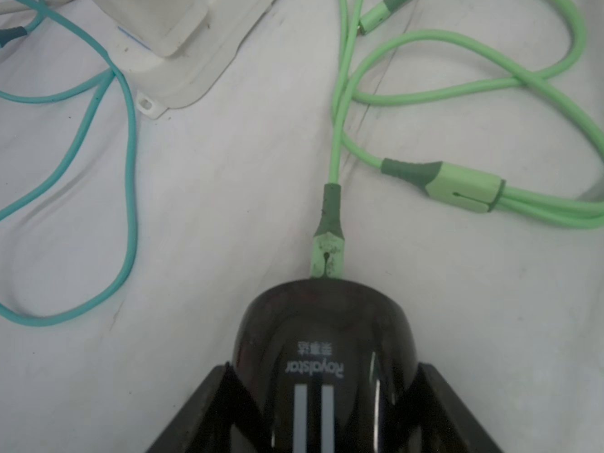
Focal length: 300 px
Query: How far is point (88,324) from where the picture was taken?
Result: About 151 mm.
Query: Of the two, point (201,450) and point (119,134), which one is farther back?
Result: Point (119,134).
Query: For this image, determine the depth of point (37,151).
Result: About 196 mm.
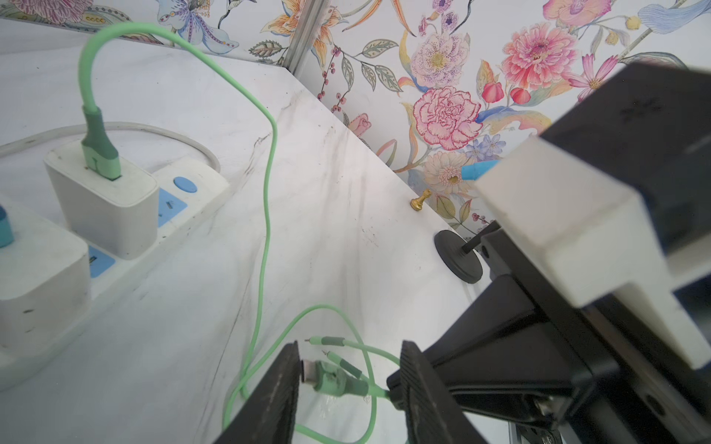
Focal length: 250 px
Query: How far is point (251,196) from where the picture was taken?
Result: About 304 mm.
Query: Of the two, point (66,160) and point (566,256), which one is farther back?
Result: Point (66,160).
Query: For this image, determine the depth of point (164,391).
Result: About 158 mm.
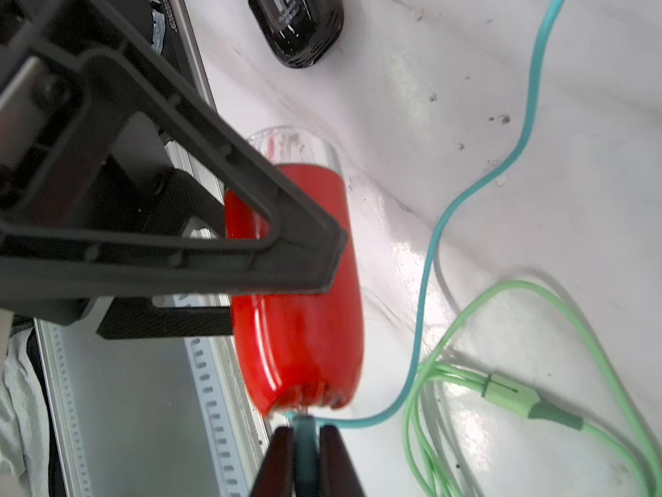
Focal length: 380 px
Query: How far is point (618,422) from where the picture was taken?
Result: About 182 mm.
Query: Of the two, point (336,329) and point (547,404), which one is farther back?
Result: Point (547,404).
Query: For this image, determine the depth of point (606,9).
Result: About 169 mm.
